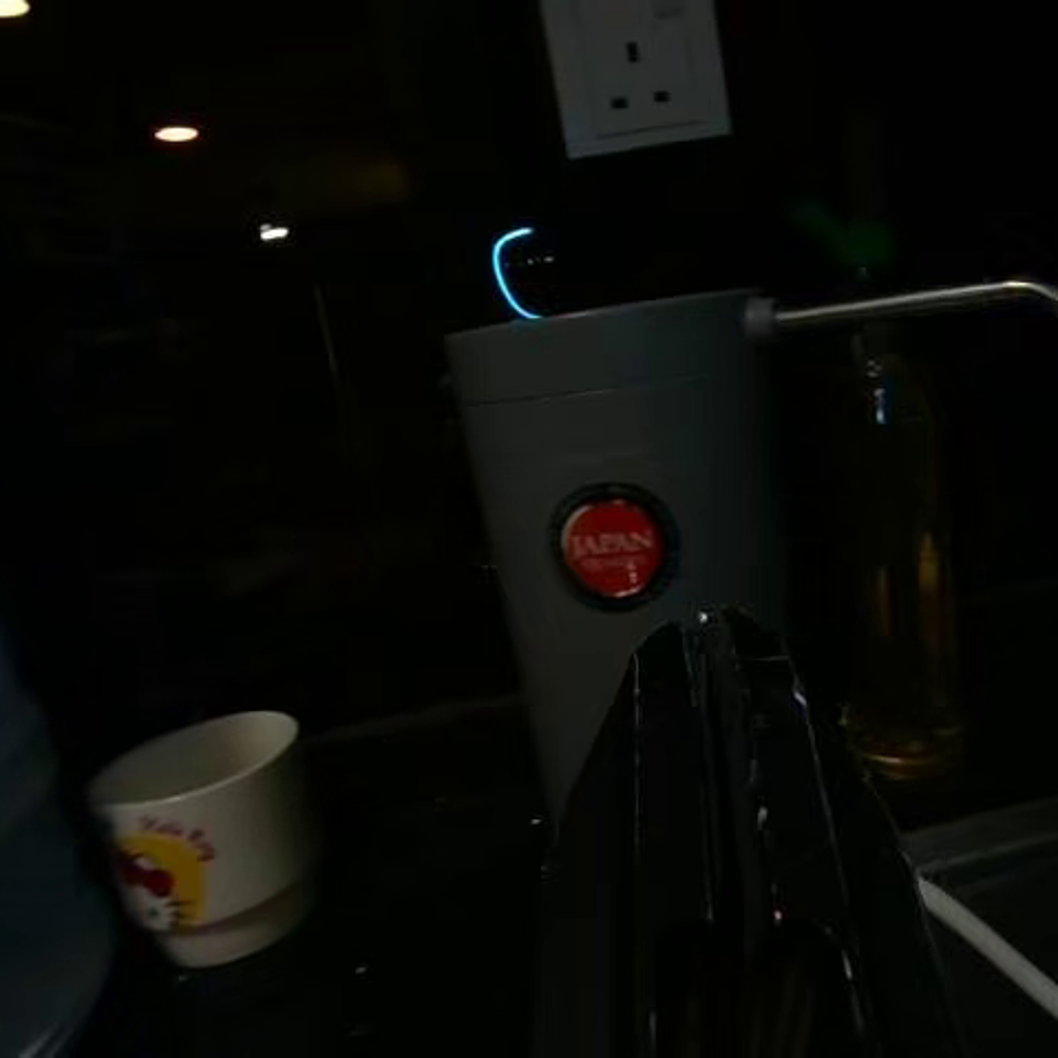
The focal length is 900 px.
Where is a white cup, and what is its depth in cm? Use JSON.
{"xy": [204, 816], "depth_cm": 35.6}
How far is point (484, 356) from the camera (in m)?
0.322
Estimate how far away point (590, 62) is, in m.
0.423
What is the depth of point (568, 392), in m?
0.314
